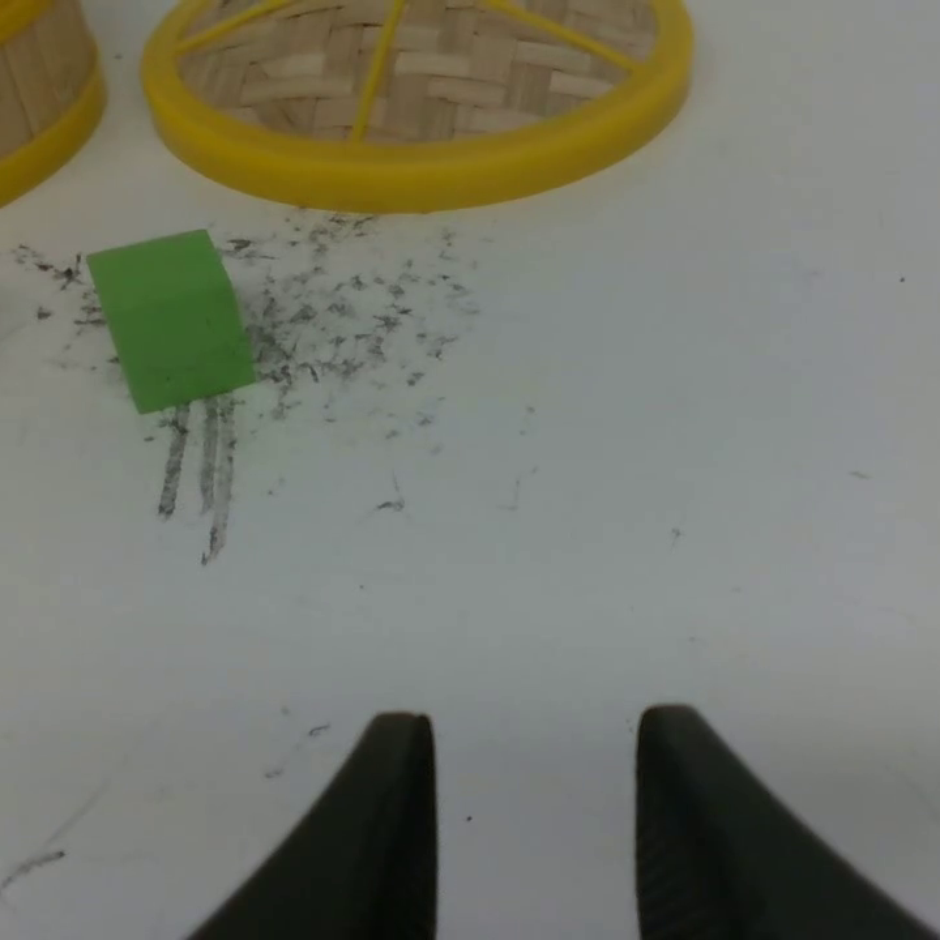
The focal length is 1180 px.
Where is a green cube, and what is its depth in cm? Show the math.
Pixel: (163, 282)
Endpoints: (150, 242), (199, 399)
Apparent size = sqrt((199 - 150)^2 + (399 - 242)^2) = 164 px
Real size ≈ 4.6 cm
Depth = focal length * real size / apparent size = 1180 * 4.6 / 164 = 33.1 cm
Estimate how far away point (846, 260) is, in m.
0.380
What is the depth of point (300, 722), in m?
0.259
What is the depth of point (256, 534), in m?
0.303
